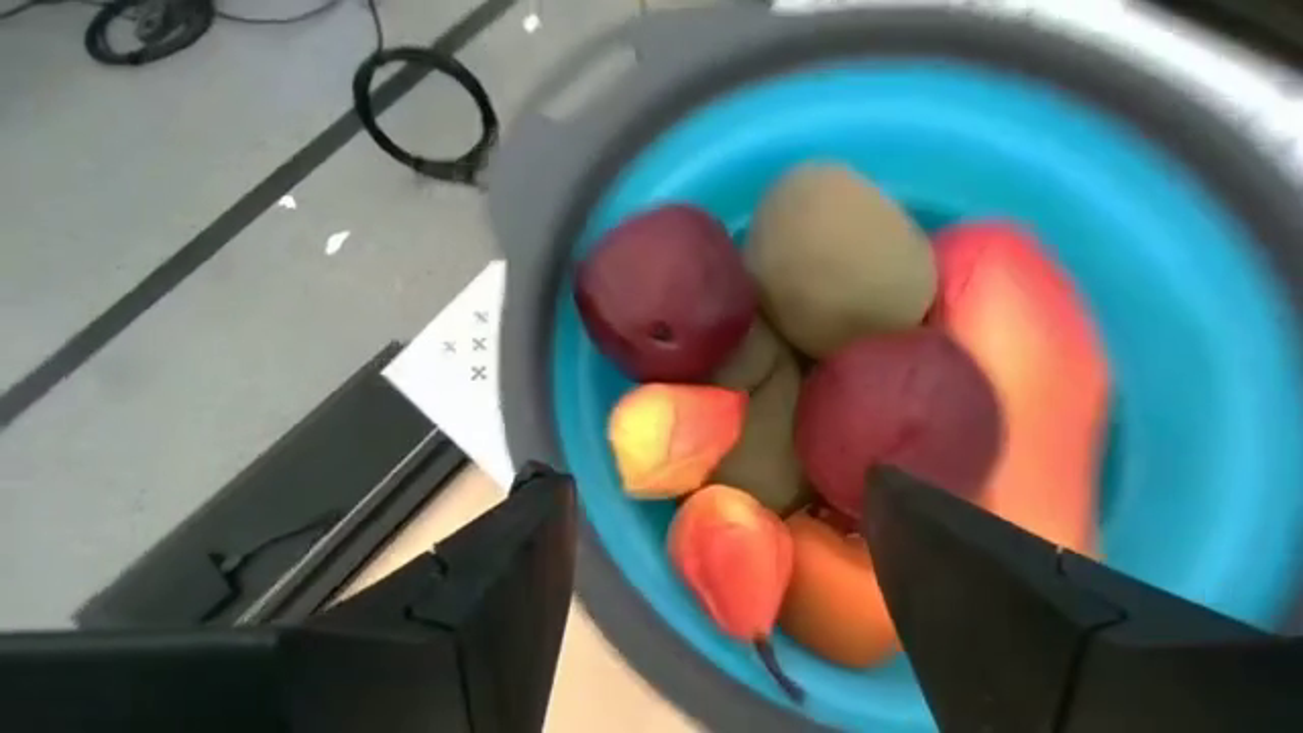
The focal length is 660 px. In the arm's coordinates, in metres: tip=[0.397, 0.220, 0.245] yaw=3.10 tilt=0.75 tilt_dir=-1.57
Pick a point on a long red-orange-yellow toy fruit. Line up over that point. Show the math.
Long red-orange-yellow toy fruit: pixel (676, 420)
Spot straight below the gripper: (708, 535)
Gap right in the image ≈ -0.007 m
Gap up in the image ≈ 0.026 m
Image right, in the arm's axes = (cos(yaw), sin(yaw)) = (cos(3.10), sin(3.10)) = (-0.999, 0.042)
Image up, in the arm's axes = (-sin(yaw), cos(yaw)) = (-0.042, -0.999)
Move = gap right × image right + gap up × image up = -0.007 × (-0.999, 0.042) + 0.026 × (-0.042, -0.999) = (0.006, -0.026) m
Goal = tip + move = (0.397, 0.220) + (0.006, -0.026) = (0.403, 0.194) m
Length of the move = √(0.006² + (-0.026)²) = 0.027 m
Lined up already (within 0.02 m)? 0.027 ≥ 0.02, so no
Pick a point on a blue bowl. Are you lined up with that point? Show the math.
Blue bowl: pixel (980, 145)
Spot straight below the gripper: (708, 535)
Gap right in the image ≈ 0.086 m
Gap up in the image ≈ 0.118 m
Image right, in the arm's axes = (cos(yaw), sin(yaw)) = (cos(3.10), sin(3.10)) = (-0.999, 0.042)
Image up, in the arm's axes = (-sin(yaw), cos(yaw)) = (-0.042, -0.999)
Move = gap right × image right + gap up × image up = 0.086 × (-0.999, 0.042) + 0.118 × (-0.042, -0.999) = (-0.091, -0.114) m
Goal = tip + move = (0.397, 0.220) + (-0.091, -0.114) = (0.306, 0.106) m
Length of the move = √((-0.091)² + (-0.114)²) = 0.146 m
Lined up (within 0.02 m)? 0.146 ≥ 0.02, so no
